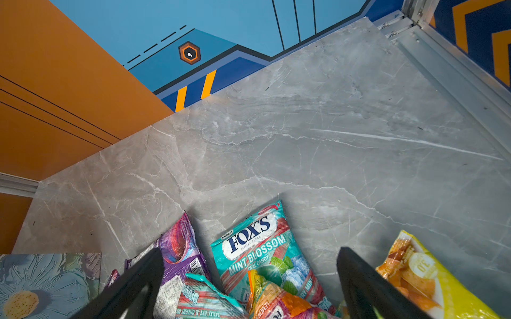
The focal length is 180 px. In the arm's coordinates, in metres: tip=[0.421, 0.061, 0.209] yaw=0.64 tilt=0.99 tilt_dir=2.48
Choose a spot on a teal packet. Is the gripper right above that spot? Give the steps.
Teal packet: pixel (257, 249)
Where the gripper would land: (297, 253)
Gap right in the picture ≈ -0.053 m
Gap up in the picture ≈ 0.006 m
Picture right, in the arm's axes = (cos(yaw), sin(yaw)) = (cos(0.64), sin(0.64)) = (0.802, 0.597)
Picture up, in the arm's axes = (-sin(yaw), cos(yaw)) = (-0.597, 0.802)
Move = gap right * picture right + gap up * picture up = -0.053 * (0.802, 0.597) + 0.006 * (-0.597, 0.802) = (-0.046, -0.027) m
Goal = tip + move = (0.421, 0.061) + (-0.046, -0.027) = (0.375, 0.034) m
Distance to move = sqrt((-0.046)^2 + (-0.027)^2) = 0.053 m
Lined up (within 0.02 m)? 0.053 >= 0.02, so no
